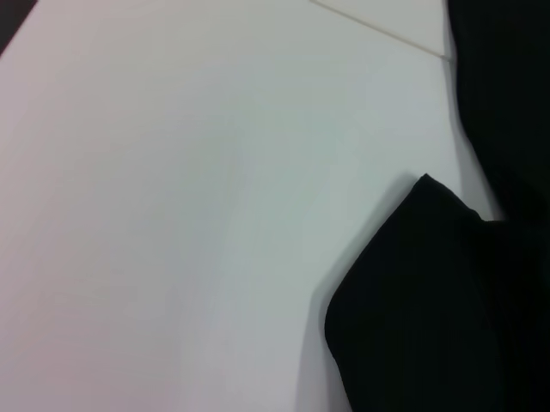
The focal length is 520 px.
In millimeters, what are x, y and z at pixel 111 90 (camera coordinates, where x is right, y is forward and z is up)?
(-75, 251, 57)

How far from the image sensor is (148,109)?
0.253m

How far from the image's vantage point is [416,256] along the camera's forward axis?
26.2 cm

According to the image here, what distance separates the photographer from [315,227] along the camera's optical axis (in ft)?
0.830

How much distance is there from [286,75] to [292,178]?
7.0 cm

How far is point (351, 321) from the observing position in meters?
0.232

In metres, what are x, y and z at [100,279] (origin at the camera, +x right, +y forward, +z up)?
(-0.065, 0.204, -0.027)

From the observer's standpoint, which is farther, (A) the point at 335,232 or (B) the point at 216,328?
(A) the point at 335,232

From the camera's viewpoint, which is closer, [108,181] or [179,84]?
[108,181]

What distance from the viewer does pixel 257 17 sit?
12.40 inches

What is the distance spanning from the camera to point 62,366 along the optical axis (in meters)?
0.185

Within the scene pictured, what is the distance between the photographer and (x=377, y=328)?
235mm

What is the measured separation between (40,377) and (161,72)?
0.512ft

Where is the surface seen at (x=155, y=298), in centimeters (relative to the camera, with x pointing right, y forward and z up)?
(-4.5, 20.8, -3.5)

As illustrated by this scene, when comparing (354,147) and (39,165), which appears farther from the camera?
(354,147)

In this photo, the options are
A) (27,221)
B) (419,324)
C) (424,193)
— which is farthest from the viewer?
(424,193)

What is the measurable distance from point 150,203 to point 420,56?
0.221 metres

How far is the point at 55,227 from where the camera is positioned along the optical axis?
8.20 inches

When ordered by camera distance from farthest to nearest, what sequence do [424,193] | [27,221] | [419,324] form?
[424,193] > [419,324] > [27,221]

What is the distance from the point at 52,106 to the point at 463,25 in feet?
0.955

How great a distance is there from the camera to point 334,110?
11.76 inches

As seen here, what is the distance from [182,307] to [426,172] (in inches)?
6.48
